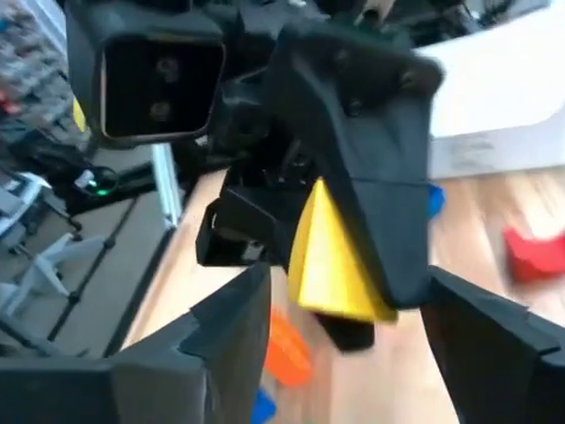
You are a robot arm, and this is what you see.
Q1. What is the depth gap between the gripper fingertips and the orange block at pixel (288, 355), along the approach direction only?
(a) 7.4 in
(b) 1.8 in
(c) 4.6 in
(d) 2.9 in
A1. c

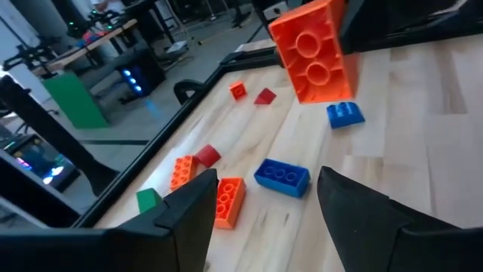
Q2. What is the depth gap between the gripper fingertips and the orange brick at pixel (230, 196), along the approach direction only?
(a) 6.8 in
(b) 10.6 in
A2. a

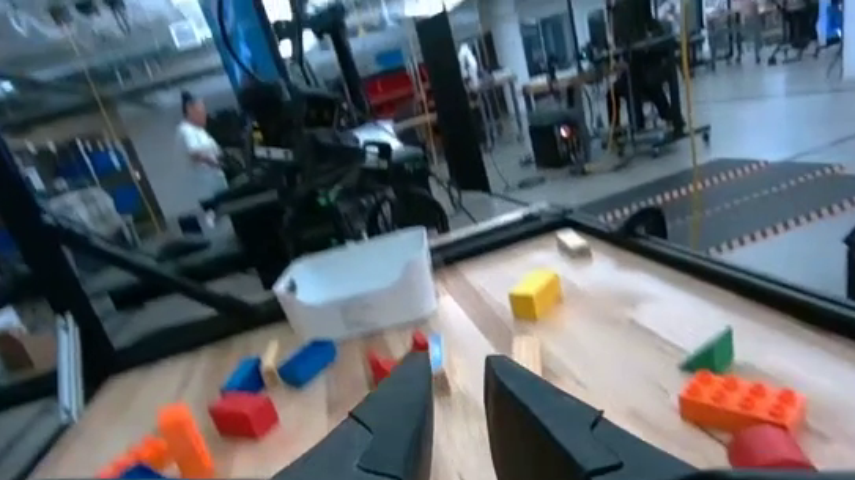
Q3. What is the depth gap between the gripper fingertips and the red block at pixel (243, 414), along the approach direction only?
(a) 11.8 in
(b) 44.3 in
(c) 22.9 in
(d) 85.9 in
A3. a

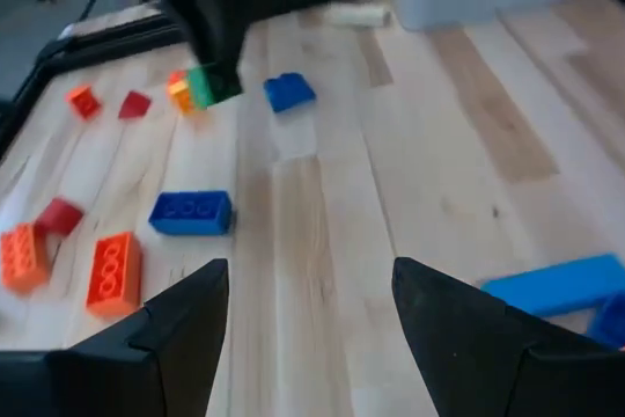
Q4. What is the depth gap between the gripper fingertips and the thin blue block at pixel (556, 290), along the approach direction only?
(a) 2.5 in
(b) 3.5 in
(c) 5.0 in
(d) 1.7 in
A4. b

